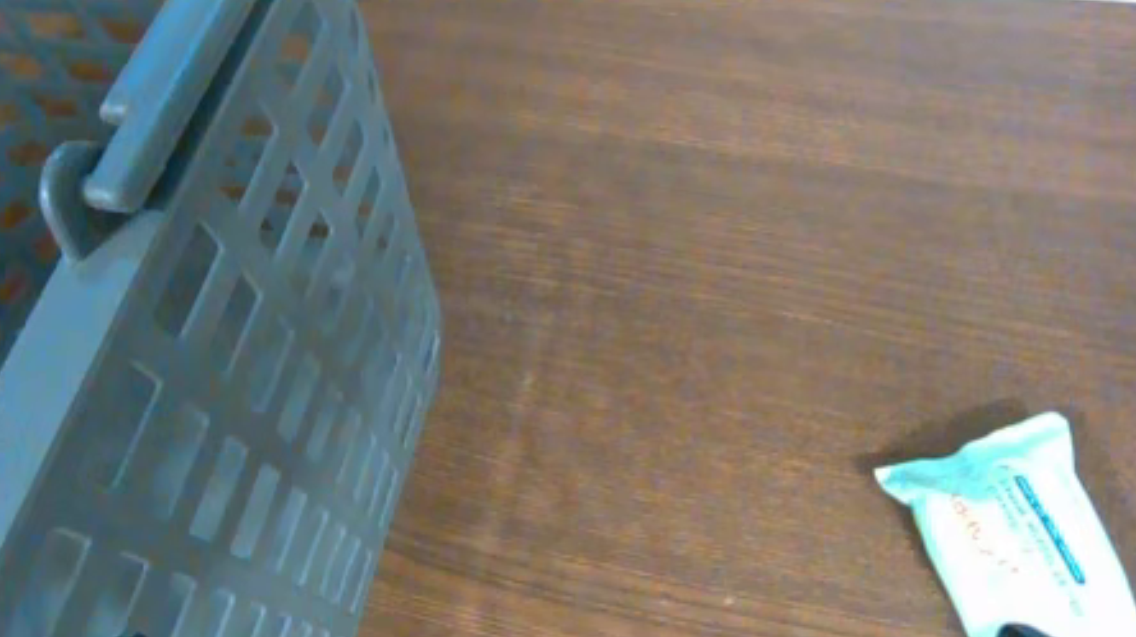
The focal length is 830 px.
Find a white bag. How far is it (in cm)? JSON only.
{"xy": [1014, 533], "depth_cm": 34.3}
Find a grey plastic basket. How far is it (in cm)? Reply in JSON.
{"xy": [177, 441], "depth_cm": 19.6}
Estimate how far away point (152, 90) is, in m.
0.152
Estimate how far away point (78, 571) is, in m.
0.166
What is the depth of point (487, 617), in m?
0.386
